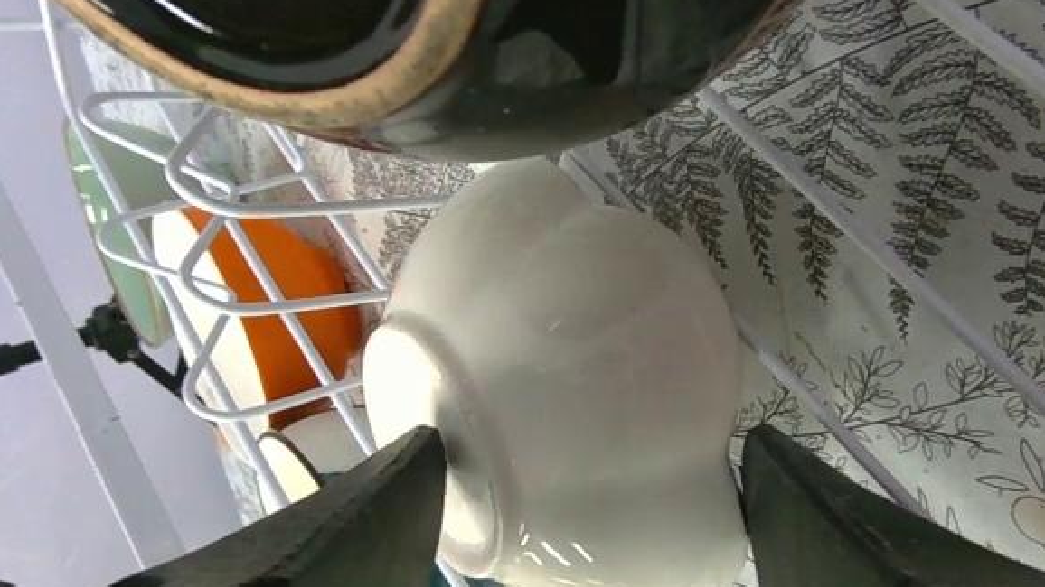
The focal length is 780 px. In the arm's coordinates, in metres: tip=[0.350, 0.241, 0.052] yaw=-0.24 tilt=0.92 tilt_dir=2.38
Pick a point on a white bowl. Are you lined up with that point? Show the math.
White bowl: pixel (583, 391)
Going straight down, the gripper lands at: (592, 440)
Gap right in the image: about 0.009 m
Gap up in the image: about 0.018 m
Image right, in the arm's axes = (cos(yaw), sin(yaw)) = (cos(-0.24), sin(-0.24)) = (0.971, -0.238)
Image up, in the arm's axes = (-sin(yaw), cos(yaw)) = (0.238, 0.971)
Move = gap right * image right + gap up * image up = 0.009 * (0.971, -0.238) + 0.018 * (0.238, 0.971) = (0.013, 0.015) m
Target = tip + move = (0.350, 0.241) + (0.013, 0.015) = (0.363, 0.256) m
Distance to move = sqrt(0.013^2 + 0.015^2) = 0.01985 m
Lined up (within 0.02 m)? 0.01985 < 0.02, so yes
